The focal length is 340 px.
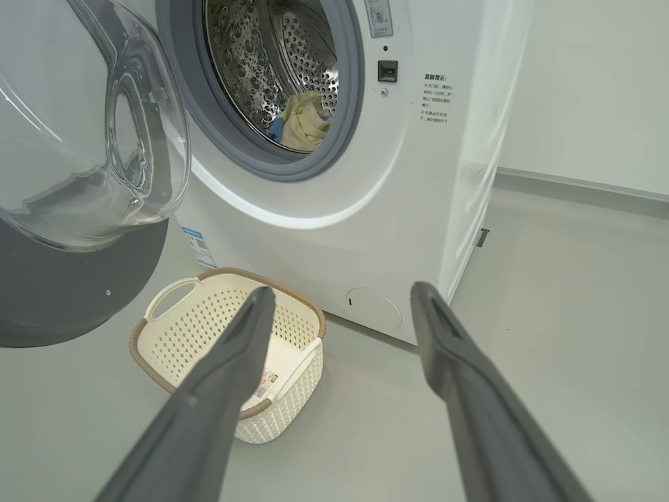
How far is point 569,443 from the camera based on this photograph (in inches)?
19.72

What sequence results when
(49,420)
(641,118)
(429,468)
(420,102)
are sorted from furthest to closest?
(641,118) → (49,420) → (429,468) → (420,102)

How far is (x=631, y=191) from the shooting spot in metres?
0.885

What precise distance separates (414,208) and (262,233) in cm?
31.3

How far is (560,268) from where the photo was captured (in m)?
0.779

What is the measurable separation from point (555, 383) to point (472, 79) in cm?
52.5

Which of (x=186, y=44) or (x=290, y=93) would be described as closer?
(x=186, y=44)

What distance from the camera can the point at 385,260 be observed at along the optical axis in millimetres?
522

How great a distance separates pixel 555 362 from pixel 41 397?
0.949 meters

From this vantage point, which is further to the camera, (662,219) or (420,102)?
(662,219)

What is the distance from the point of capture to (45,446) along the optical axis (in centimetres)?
57.1

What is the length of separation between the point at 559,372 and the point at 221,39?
81.7cm

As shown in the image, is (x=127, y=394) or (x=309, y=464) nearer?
(x=309, y=464)

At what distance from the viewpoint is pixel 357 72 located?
15.09 inches

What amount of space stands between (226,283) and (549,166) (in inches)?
35.50

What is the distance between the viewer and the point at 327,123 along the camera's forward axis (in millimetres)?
605

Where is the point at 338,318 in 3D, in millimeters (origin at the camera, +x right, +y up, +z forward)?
(8, -139, 719)

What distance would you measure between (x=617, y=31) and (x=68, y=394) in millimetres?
1340

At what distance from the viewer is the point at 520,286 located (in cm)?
74.7

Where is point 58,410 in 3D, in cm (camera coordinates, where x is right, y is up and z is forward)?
(-49.8, -28.8, 62.1)

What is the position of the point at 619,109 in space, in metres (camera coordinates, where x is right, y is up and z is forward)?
(0.681, 0.340, 0.789)

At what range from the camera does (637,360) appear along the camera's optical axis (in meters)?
0.592

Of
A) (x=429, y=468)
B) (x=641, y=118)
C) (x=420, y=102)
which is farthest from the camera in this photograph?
(x=641, y=118)
